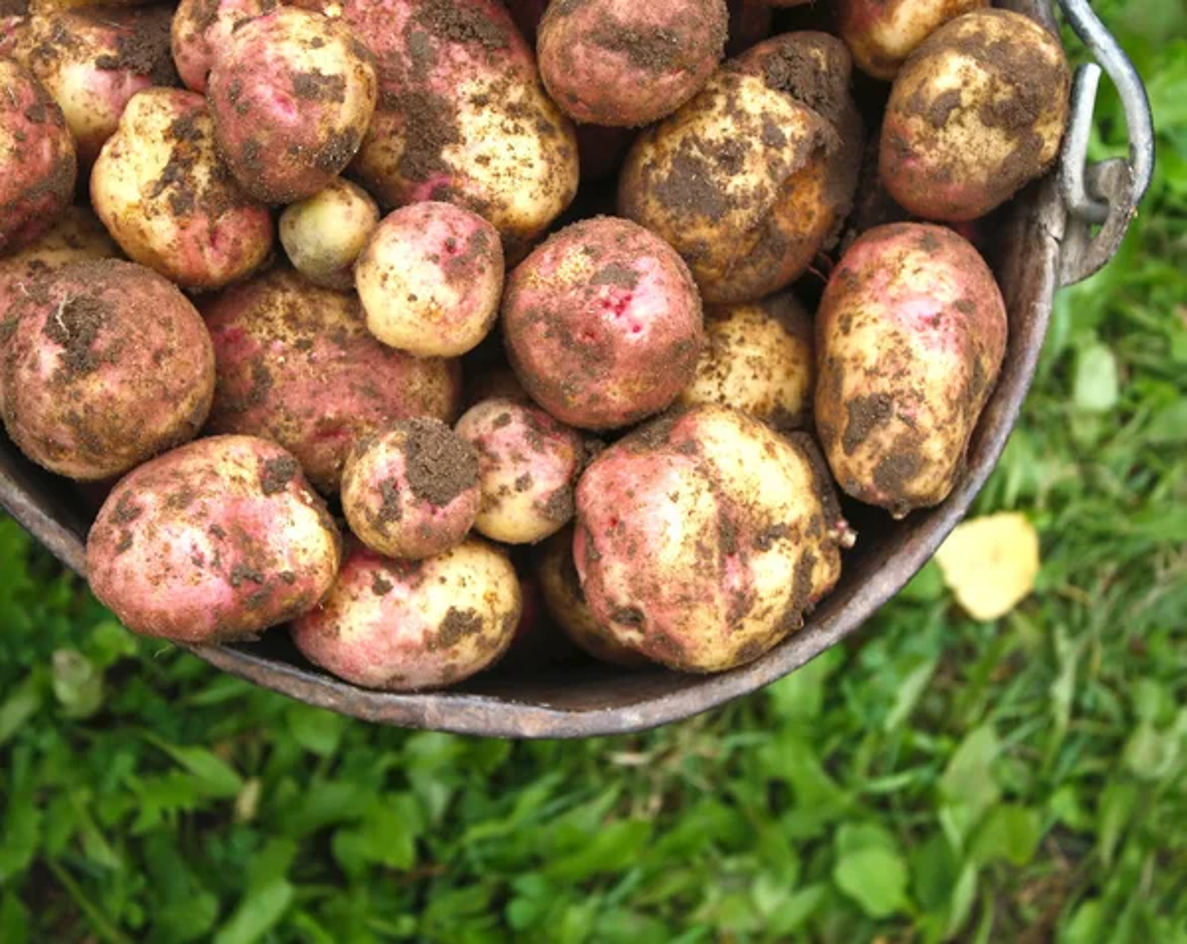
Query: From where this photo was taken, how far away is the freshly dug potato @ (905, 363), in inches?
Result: roughly 22.1 in
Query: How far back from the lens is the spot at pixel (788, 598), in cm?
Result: roughly 55.9 cm
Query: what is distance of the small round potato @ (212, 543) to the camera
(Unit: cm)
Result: roughly 52.9 cm
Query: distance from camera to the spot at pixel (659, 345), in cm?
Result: roughly 55.1 cm
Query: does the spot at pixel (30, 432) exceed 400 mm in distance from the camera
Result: yes
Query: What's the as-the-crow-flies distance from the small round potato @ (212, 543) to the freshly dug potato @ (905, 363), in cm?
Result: roughly 20.4 cm
